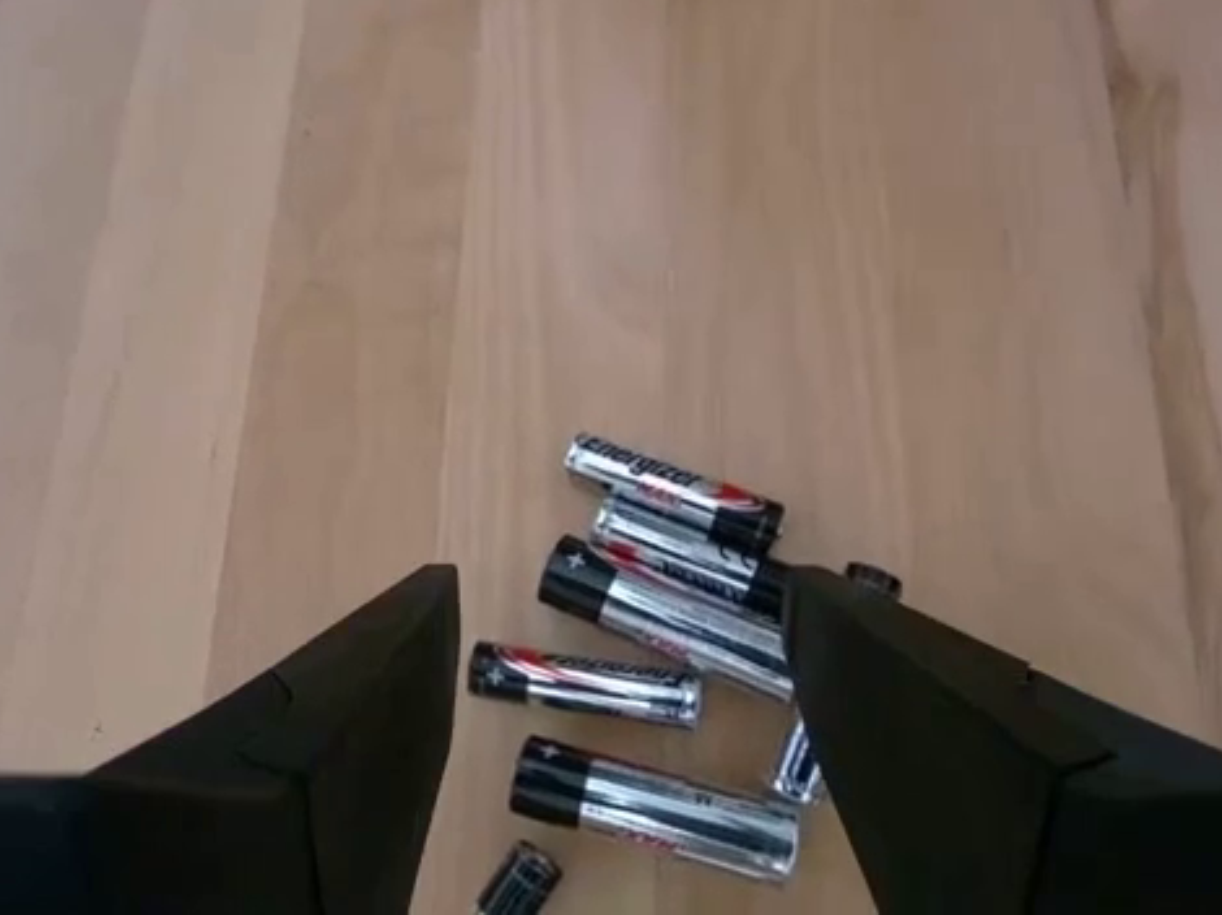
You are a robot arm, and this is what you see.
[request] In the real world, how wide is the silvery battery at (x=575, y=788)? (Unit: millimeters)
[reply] 11 mm
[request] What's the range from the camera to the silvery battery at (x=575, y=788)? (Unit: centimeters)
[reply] 14.6 cm
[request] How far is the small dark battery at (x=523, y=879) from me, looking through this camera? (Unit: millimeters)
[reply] 147 mm
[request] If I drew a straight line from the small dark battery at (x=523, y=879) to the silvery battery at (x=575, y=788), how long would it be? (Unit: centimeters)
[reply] 1.9 cm
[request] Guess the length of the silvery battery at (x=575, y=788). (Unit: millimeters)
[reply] 49 mm
